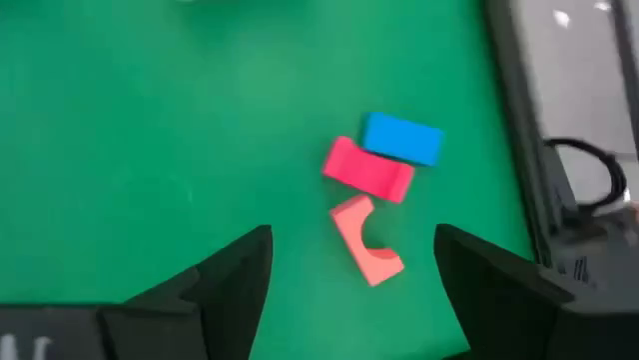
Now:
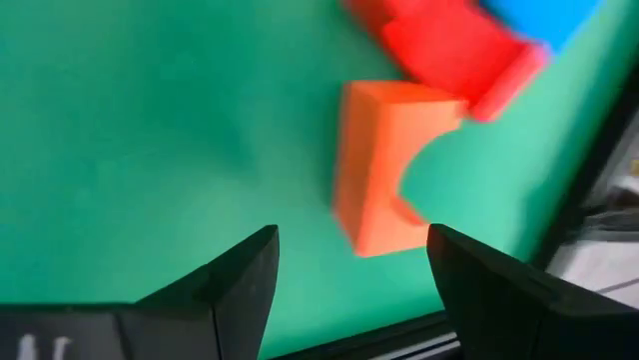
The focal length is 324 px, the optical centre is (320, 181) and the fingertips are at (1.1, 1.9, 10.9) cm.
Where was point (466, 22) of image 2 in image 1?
[370, 161]
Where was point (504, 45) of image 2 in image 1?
[392, 167]
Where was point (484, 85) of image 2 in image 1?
[389, 190]
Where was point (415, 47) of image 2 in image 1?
[350, 177]
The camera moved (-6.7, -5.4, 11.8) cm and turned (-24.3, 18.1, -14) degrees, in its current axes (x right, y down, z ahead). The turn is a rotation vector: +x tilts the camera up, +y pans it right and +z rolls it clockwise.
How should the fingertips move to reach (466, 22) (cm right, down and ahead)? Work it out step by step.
In image 1: (370, 161)
Lens distortion: small
With the camera's turn undone = (370, 161) rotated by (24.3, -18.1, 14) degrees = (288, 12)
Parallax in x = 288 − 466 = -178 px
Pixels from centre = 288 − 320 = -32 px
Depth = (focal length × move right − pixels from centre × move ahead) / parallax = (324 × (-6.7) − (-32) × 11.8) / (-178) = (-2170.8 − (-377.6)) / (-178) = -1793.2 / (-178) = 10.1 cm
Right of the camera = (x − centre x) × depth / focal length = (466 − 320) × 10.1 / 324 = 4.6 cm
Down from the camera = (y − centre y) × depth / focal length = (22 − 181) × 10.1 / 324 = -5.0 cm
From the fingertips = (right, down, depth) − fingertips = (4.6, -5.0, 10.1) − (1.1, 1.9, 10.9) = (3.5, -6.9, -0.8) cm
Between the fingers? no
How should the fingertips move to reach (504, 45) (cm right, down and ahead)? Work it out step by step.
In image 1: (392, 167)
Lens distortion: small
With the camera's turn undone = (392, 167) rotated by (24.3, -18.1, 14) degrees = (309, 27)
Parallax in x = 309 − 504 = -195 px
Pixels from centre = 309 − 320 = -11 px
Depth = (focal length × move right − pixels from centre × move ahead) / parallax = (324 × (-6.7) − (-11) × 11.8) / (-195) = (-2170.8 − (-129.8)) / (-195) = -2041 / (-195) = 10.5 cm
Right of the camera = (x − centre x) × depth / focal length = (504 − 320) × 10.5 / 324 = 6.0 cm
Down from the camera = (y − centre y) × depth / focal length = (45 − 181) × 10.5 / 324 = -4.4 cm
From the fingertips = (right, down, depth) − fingertips = (6.0, -4.4, 10.5) − (1.1, 1.9, 10.9) = (4.9, -6.3, -0.4) cm
Between the fingers? no
